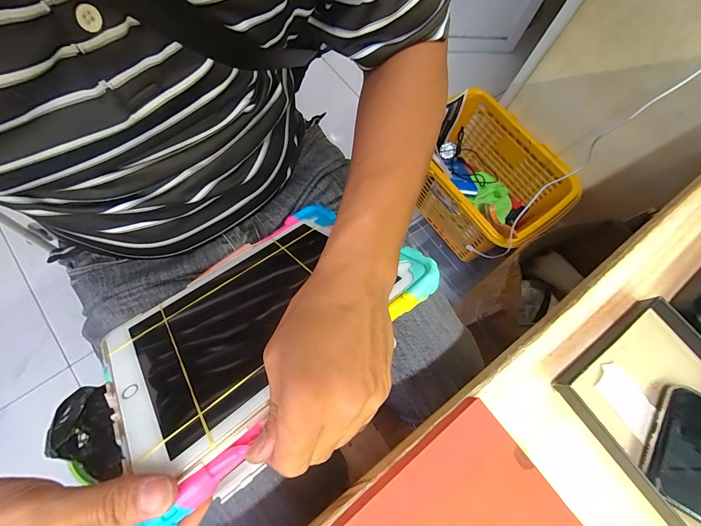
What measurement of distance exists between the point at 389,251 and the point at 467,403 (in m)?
0.106

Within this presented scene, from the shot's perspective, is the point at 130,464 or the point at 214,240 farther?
the point at 214,240

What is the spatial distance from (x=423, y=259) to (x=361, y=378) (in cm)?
13.1

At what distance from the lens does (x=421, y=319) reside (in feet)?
1.101

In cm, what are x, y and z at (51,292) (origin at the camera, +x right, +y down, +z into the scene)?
(-83.6, 8.1, 86.7)

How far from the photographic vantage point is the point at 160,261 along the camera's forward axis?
0.347 m

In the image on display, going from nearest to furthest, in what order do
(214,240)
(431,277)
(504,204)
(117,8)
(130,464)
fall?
(117,8) < (130,464) < (431,277) < (214,240) < (504,204)

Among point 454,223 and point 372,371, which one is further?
point 454,223

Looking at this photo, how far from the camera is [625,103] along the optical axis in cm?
58.1

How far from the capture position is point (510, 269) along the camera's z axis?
59.4 cm

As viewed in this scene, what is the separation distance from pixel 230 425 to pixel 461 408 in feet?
0.469

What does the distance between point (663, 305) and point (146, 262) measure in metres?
0.447

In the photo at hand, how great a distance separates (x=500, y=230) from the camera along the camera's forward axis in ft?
2.166

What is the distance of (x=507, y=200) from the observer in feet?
2.745

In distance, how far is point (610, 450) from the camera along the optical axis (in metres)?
0.197

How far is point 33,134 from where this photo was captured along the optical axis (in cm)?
17.7

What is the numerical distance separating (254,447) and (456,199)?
63.9 cm

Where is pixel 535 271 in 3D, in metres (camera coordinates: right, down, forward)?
(0.403, 0.018, 0.728)

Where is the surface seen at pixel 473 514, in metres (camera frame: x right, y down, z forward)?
(0.067, 0.137, 0.178)

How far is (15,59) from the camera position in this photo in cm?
15.0

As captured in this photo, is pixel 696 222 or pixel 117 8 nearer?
pixel 117 8

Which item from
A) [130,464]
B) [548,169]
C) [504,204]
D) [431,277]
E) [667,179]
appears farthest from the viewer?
[504,204]

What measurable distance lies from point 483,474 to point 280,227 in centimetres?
29.3
